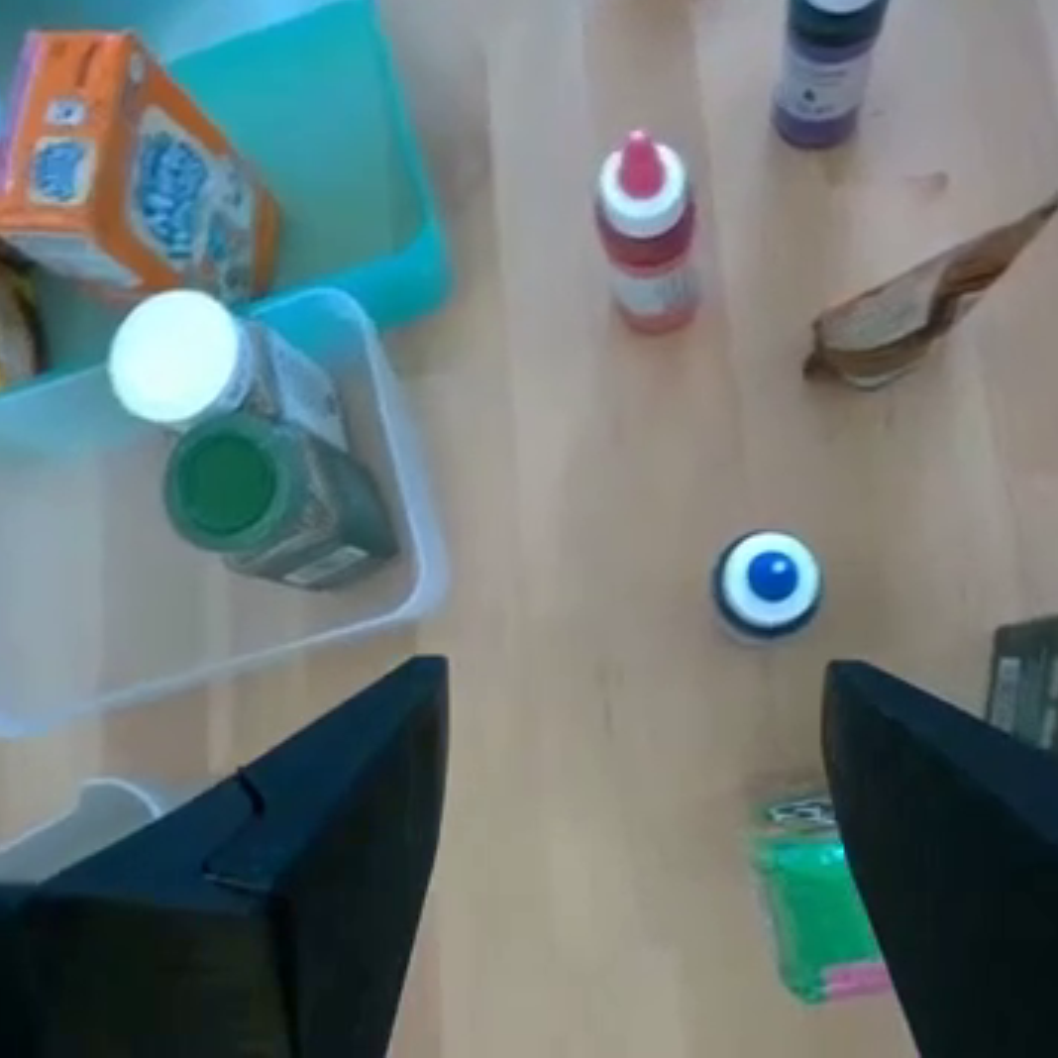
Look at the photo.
Please state where the green jar is relative to the camera as three numbers (x, y, z) in cm, using axes x right, y down, z forward.

(-8.4, -0.9, 30.0)

What translation vector, in cm, points from the camera to the green packet? Axes: x right, y down, z forward.

(6.8, 9.3, 24.5)

